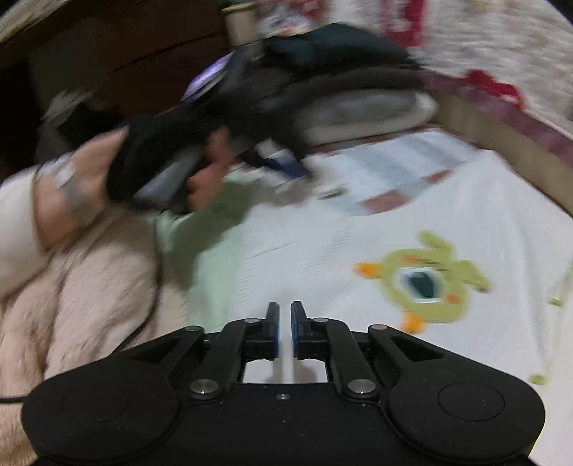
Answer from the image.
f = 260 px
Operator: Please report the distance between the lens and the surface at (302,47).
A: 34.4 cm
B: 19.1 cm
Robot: A: 34.4 cm
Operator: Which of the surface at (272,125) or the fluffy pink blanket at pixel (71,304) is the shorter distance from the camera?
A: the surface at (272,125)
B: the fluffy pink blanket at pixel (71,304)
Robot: B: the fluffy pink blanket at pixel (71,304)
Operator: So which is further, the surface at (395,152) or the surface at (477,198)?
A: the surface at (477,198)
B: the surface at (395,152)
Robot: B: the surface at (395,152)
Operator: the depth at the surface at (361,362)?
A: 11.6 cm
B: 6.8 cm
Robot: B: 6.8 cm
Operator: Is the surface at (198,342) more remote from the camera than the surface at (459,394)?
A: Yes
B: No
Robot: A: Yes
